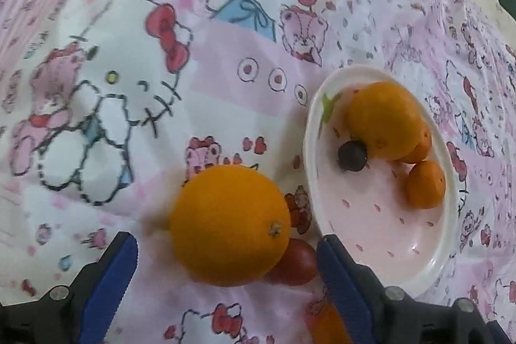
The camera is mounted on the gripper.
With y measured upward from the image's bottom edge, is the y of the dark round fruit seen at (352, 152) greater than the y of the tangerine seen at (230, 221)? yes
In the sentence 'the tangerine seen at (230, 221) is ___ than the dark round fruit seen at (352, 152)', which word makes the sentence false, smaller or bigger? smaller
If you crop this photo from the top edge downward, is the tangerine seen at (230, 221) the last of the two to be cut away, compared with the dark round fruit seen at (352, 152)? yes
Which way, left or right in the camera's view, would the tangerine seen at (230, 221) move if kicked on the side turned away from the dark round fruit seen at (352, 152)? right
If the photo were cut along a vertical line running between the tangerine seen at (230, 221) and the dark round fruit seen at (352, 152), which piece would hold the dark round fruit seen at (352, 152), the right or left one? right
If one were laid flat on top of the other, which could end up completely hidden from above, the tangerine seen at (230, 221) or the dark round fruit seen at (352, 152)? the dark round fruit
